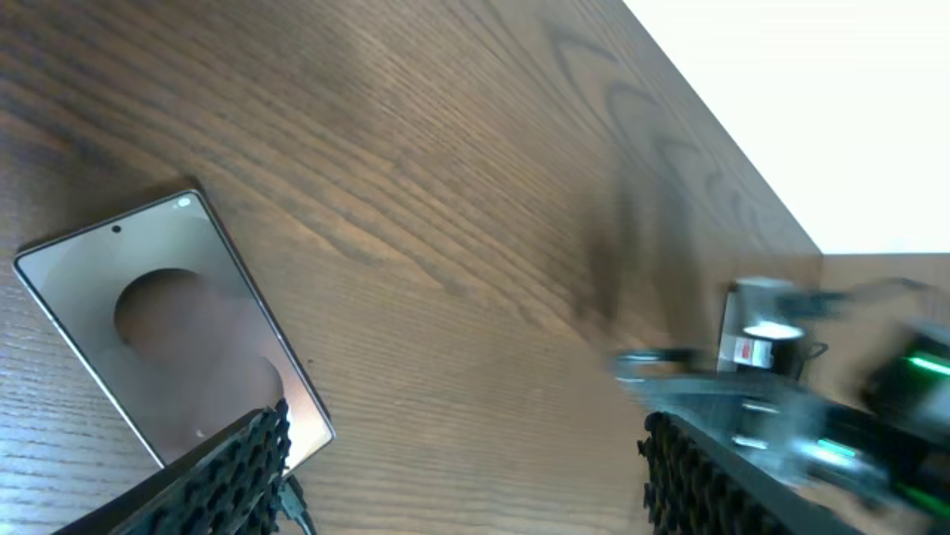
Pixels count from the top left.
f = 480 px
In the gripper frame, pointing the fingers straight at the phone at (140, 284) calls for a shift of 16 cm left and 3 cm down.
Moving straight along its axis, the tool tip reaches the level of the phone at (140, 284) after 13 cm.
